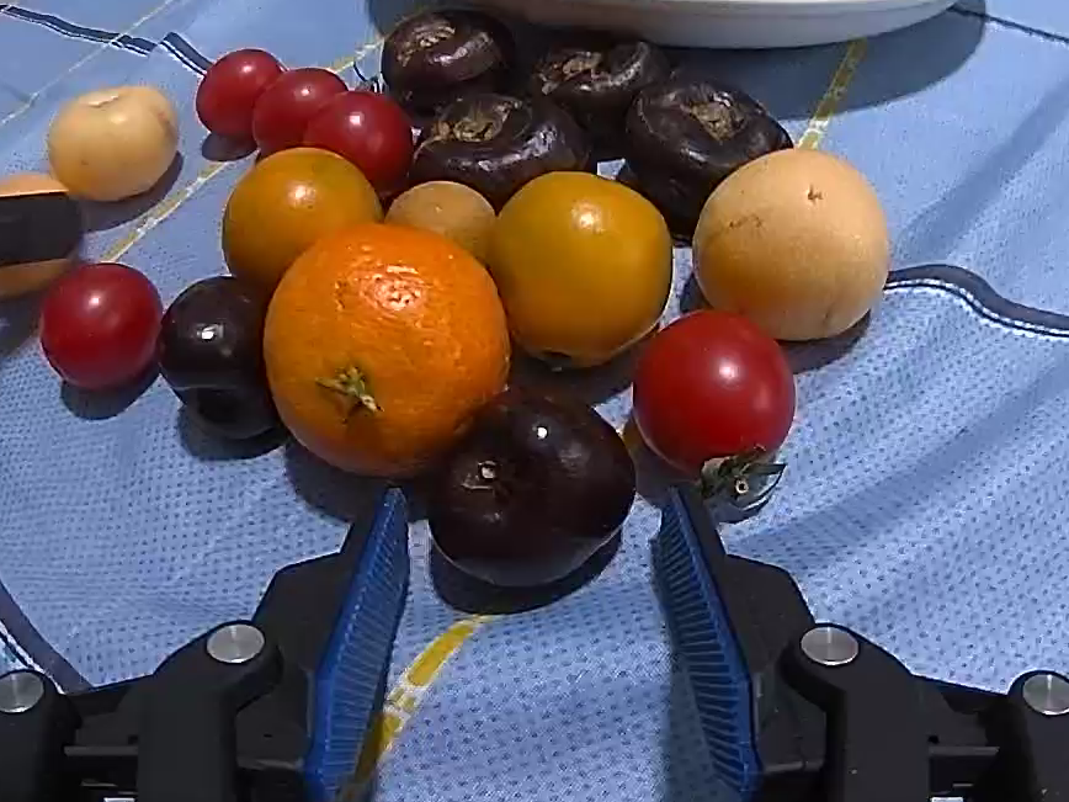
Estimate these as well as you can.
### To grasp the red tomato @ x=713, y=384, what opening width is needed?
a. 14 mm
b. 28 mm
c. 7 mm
b. 28 mm

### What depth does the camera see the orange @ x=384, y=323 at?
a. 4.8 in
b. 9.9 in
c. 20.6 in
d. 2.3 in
a. 4.8 in

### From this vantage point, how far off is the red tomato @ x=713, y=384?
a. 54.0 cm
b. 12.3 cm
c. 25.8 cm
b. 12.3 cm

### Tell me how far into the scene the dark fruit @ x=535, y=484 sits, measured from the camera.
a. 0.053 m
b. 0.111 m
b. 0.111 m

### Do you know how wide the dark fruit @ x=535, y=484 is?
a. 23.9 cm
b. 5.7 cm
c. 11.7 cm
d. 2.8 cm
d. 2.8 cm

